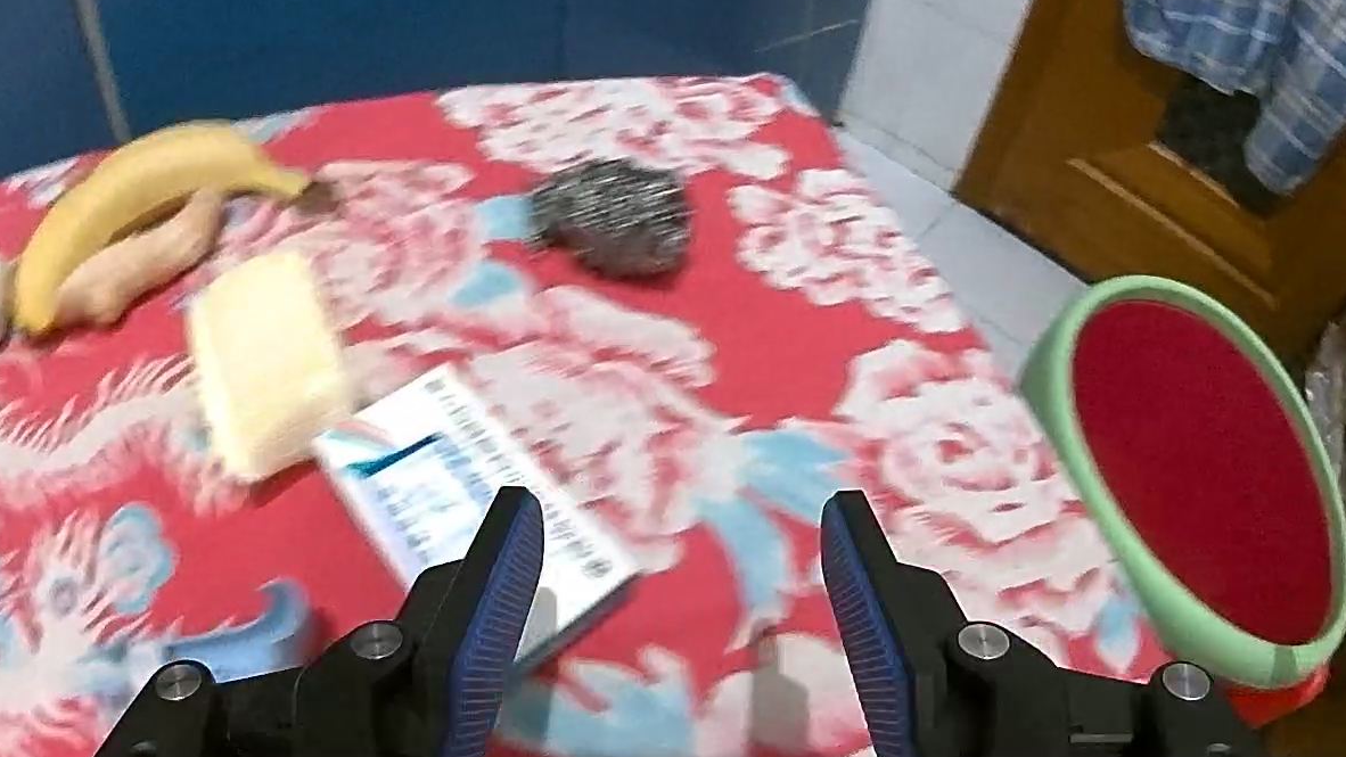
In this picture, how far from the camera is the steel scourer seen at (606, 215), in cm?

25.1 cm.

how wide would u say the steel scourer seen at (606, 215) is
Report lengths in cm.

4.5 cm.

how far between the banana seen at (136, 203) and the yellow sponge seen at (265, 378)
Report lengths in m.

0.141 m.

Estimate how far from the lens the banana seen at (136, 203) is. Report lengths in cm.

23.9 cm.

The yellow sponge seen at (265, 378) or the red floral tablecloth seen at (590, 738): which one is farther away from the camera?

The yellow sponge.

